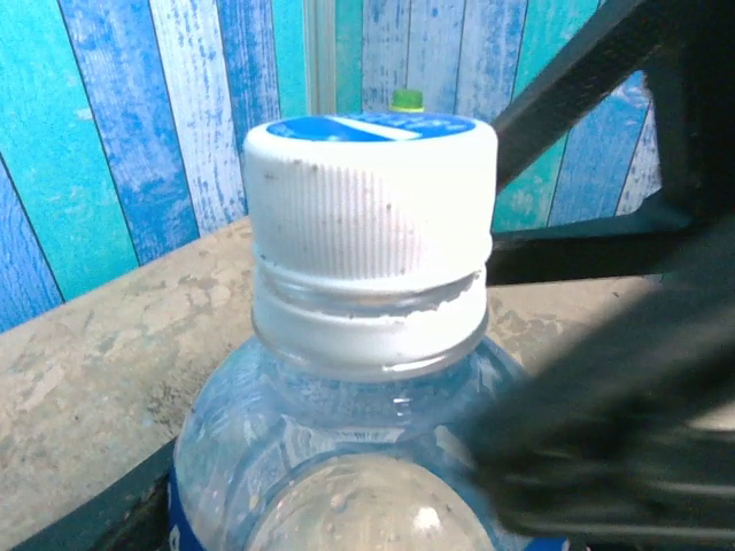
Operator: From where the camera is, is the spot at column 84, row 313 the more distant one compared to the spot at column 652, row 156? (Y/N)
Robot: N
Operator: distance from the spot at column 110, row 125 to the light green cap seen at column 407, row 100, in cm? A rough figure will do. Number only. It may not be in the frame, in which case answer 'N/A'.
Robot: 34
Operator: Compute the depth of the spot at column 602, row 257 in camera coordinates. Measure in cm. A rough figure will do. Number only.
Robot: 9
